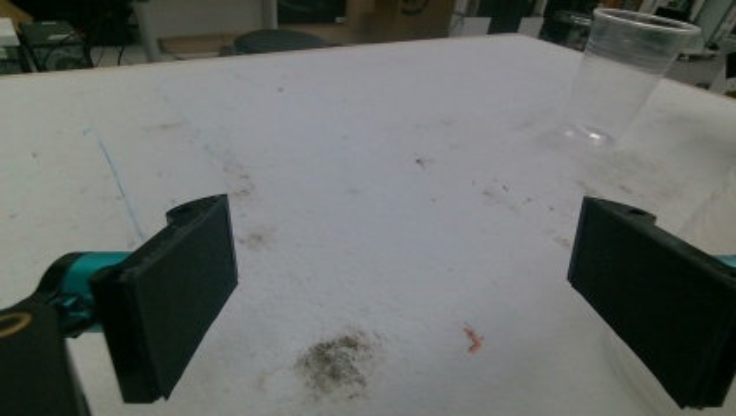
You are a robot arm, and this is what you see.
What's the depth to the single cup at 622,78?
[1] 55.8 cm
[2] 112.1 cm
[3] 13.8 cm
[4] 27.8 cm
Answer: 4
For this image, determine the depth of the small red fleck at 473,338.
[1] 24.4 cm
[2] 39.5 cm
[3] 15.1 cm
Answer: 3
depth from camera for the surface at 134,137
[1] 24.3 cm
[2] 40.1 cm
Answer: 1
